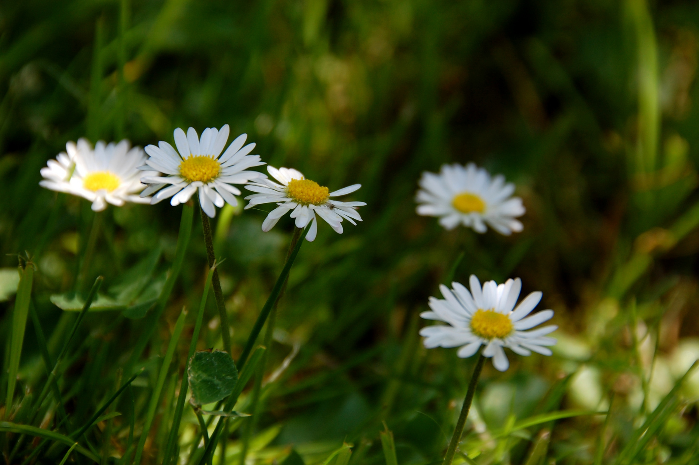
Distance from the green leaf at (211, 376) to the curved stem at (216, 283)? 1.6 centimeters
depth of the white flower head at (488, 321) 14.0 centimeters
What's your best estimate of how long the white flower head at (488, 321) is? 2.4 centimeters
